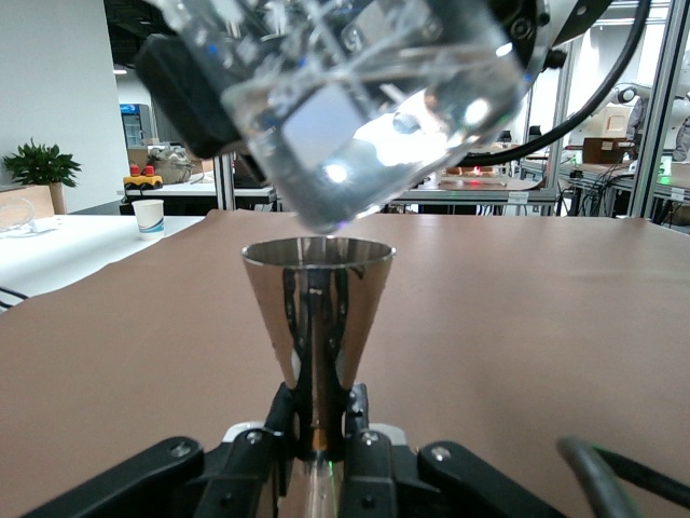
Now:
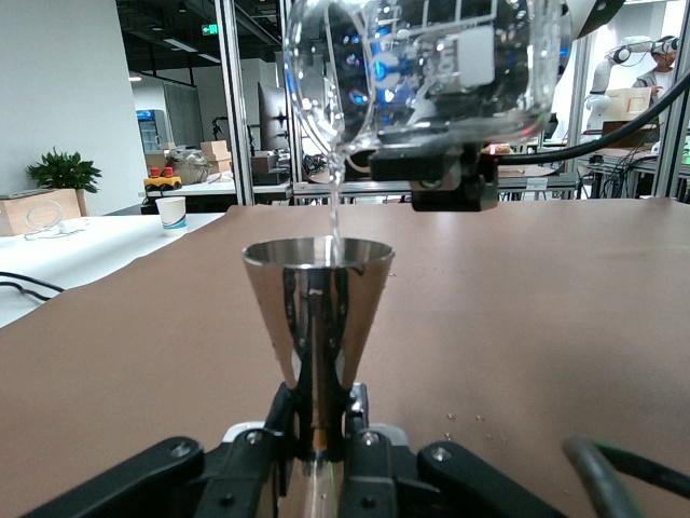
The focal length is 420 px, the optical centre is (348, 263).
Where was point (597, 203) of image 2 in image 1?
[575, 221]
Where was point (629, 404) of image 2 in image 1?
[596, 440]
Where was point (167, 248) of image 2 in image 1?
[142, 253]
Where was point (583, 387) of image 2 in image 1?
[553, 421]
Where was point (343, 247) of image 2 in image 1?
moved
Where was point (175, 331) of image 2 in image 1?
[142, 347]
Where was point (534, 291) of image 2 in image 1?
[509, 314]
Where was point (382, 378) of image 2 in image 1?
hidden
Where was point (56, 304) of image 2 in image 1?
[20, 312]
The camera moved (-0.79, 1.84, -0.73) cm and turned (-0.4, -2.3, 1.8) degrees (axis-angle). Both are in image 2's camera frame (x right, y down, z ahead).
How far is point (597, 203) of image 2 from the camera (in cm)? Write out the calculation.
In image 1: (575, 221)
Lens distortion: small
Corrected for the turn = (575, 221) rotated by (0.4, 2.3, -1.8) degrees = (596, 209)
Parallax in y = 209 - 203 = 6 px, too small to triangulate
Depth ≈ 108.4 cm
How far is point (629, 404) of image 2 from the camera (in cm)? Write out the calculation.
In image 1: (596, 440)
Lens distortion: small
Corrected for the turn = (596, 440) rotated by (0.4, 2.3, -1.8) degrees = (624, 433)
Parallax in y = 433 - 404 = 29 px
Pixels from centre = 433 - 263 = 170 px
Depth = (focal length · move down - pixels from centre · move ahead) / parallax = (420 · 1.84 - 170 · (-0.73)) / 29 = (772.8 - (-124.1)) / 29 = 896.9 / 29 = 30.9 cm
